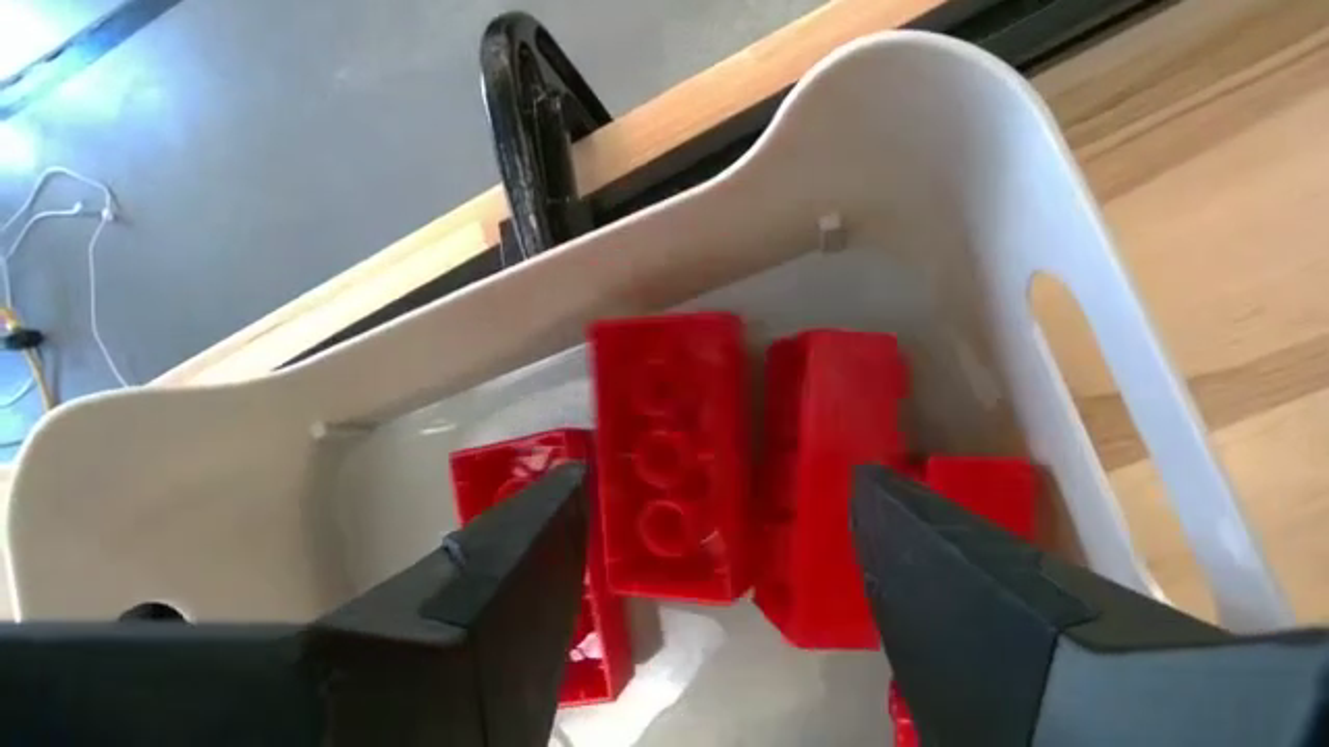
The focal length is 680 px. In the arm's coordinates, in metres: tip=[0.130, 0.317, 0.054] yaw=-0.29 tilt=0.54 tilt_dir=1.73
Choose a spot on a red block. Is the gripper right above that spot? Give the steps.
Red block: at (667, 360)
Going straight down, the gripper lands at: (765, 489)
Gap right in the picture ≈ -0.022 m
Gap up in the picture ≈ 0.030 m
Picture right, in the arm's axes = (cos(yaw), sin(yaw)) = (cos(-0.29), sin(-0.29)) = (0.958, -0.286)
Picture up, in the arm's axes = (-sin(yaw), cos(yaw)) = (0.286, 0.958)
Move = gap right × picture right + gap up × picture up = -0.022 × (0.958, -0.286) + 0.030 × (0.286, 0.958) = (-0.012, 0.035) m
Goal = tip + move = (0.130, 0.317) + (-0.012, 0.035) = (0.118, 0.352) m
Distance to move = √((-0.012)² + 0.035²) = 0.037 m
Lined up (within 0.02 m)? 0.037 ≥ 0.02, so no
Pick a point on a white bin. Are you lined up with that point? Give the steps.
White bin: at (229, 501)
Going straight down, the gripper lands at: (765, 489)
Gap right in the picture ≈ -0.134 m
Gap up in the picture ≈ -0.003 m
Picture right, in the arm's axes = (cos(yaw), sin(yaw)) = (cos(-0.29), sin(-0.29)) = (0.958, -0.286)
Picture up, in the arm's axes = (-sin(yaw), cos(yaw)) = (0.286, 0.958)
Move = gap right × picture right + gap up × picture up = -0.134 × (0.958, -0.286) + (-0.003) × (0.286, 0.958) = (-0.129, 0.035) m
Goal = tip + move = (0.130, 0.317) + (-0.129, 0.035) = (0.001, 0.352) m
Distance to move = √((-0.129)² + 0.035²) = 0.134 m
Lined up (within 0.02 m)? 0.134 ≥ 0.02, so no
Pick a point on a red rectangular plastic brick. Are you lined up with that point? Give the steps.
Red rectangular plastic brick: at (837, 374)
Going straight down, the gripper lands at: (765, 489)
Gap right in the picture ≈ 0.018 m
Gap up in the picture ≈ 0.024 m
Picture right, in the arm's axes = (cos(yaw), sin(yaw)) = (cos(-0.29), sin(-0.29)) = (0.958, -0.286)
Picture up, in the arm's axes = (-sin(yaw), cos(yaw)) = (0.286, 0.958)
Move = gap right × picture right + gap up × picture up = 0.018 × (0.958, -0.286) + 0.024 × (0.286, 0.958) = (0.024, 0.018) m
Goal = tip + move = (0.130, 0.317) + (0.024, 0.018) = (0.154, 0.335) m
Distance to move = √(0.024² + 0.018²) = 0.030 m
Lined up (within 0.02 m)? 0.030 ≥ 0.02, so no
